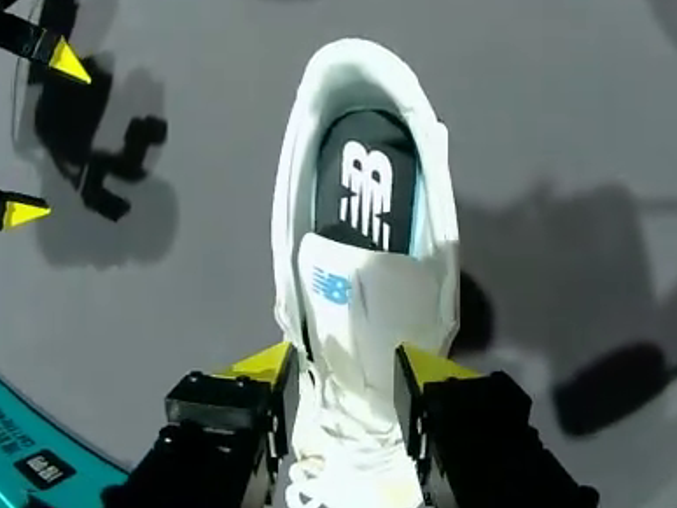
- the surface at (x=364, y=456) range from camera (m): 0.175
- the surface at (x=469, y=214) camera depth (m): 0.236
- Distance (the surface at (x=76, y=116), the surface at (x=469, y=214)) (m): 0.394
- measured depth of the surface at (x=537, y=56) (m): 0.222
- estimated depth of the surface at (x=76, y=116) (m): 0.303
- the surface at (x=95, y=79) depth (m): 0.299
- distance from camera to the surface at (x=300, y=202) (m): 0.176
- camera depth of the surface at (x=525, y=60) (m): 0.224
